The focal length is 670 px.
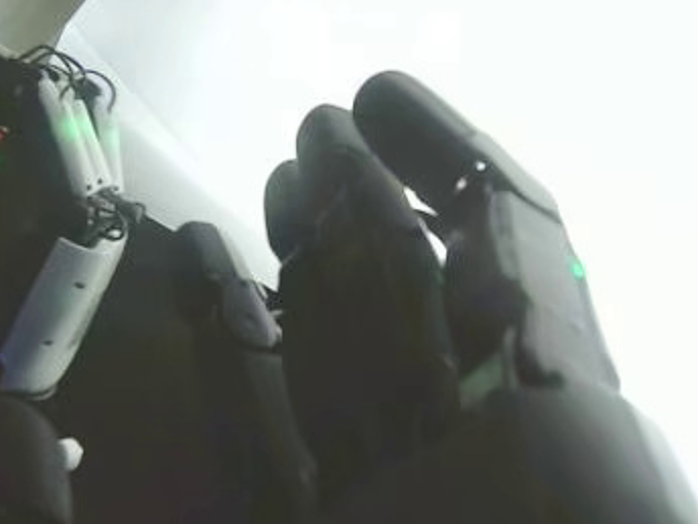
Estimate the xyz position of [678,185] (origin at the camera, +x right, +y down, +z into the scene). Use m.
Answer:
(0.206, -0.047, 0.432)

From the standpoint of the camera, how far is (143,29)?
44.9 centimetres

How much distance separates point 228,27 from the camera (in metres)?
0.430

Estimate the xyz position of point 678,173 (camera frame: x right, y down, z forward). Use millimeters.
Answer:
(202, -54, 425)

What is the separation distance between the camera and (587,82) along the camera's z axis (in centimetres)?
39.4

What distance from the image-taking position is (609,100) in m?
0.399

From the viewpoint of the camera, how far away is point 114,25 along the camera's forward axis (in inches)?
17.79

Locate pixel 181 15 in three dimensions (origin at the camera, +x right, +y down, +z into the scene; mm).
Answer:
(-109, -160, 431)

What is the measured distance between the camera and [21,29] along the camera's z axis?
13.37 inches

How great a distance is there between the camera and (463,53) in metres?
0.401

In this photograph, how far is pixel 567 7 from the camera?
1.193 feet

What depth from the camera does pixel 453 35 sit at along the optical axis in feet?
1.293
